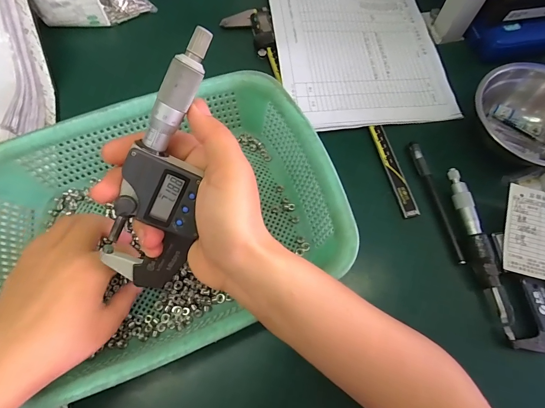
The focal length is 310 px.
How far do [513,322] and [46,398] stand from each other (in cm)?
38.0

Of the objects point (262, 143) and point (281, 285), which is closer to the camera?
point (281, 285)

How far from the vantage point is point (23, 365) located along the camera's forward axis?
186mm

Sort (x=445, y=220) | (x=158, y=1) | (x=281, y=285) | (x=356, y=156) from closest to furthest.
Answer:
(x=281, y=285), (x=445, y=220), (x=356, y=156), (x=158, y=1)

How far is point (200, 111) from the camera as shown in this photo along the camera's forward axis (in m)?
0.182

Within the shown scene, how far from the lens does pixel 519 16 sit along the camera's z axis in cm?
36.2

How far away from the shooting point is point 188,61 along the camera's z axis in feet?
0.556

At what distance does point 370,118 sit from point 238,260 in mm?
265

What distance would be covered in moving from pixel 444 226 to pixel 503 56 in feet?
0.792

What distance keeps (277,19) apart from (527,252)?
0.388 metres

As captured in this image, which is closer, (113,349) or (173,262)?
(173,262)

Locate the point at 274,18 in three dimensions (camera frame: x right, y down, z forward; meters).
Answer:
(0.003, -0.241, 0.405)

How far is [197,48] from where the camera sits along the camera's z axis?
16.8 cm

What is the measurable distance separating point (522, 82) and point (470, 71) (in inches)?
3.22

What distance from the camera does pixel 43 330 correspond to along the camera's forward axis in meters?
0.197

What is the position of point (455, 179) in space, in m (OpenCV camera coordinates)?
(0.191, -0.026, 0.321)

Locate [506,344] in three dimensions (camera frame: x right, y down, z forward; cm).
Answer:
(21.2, 12.7, 27.7)

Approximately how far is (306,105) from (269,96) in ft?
0.270

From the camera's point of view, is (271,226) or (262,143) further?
(262,143)

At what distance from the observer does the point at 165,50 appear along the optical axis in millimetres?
534

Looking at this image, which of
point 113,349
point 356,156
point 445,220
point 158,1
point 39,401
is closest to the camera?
point 39,401

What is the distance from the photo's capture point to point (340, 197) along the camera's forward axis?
256 mm

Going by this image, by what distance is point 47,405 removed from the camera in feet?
0.672
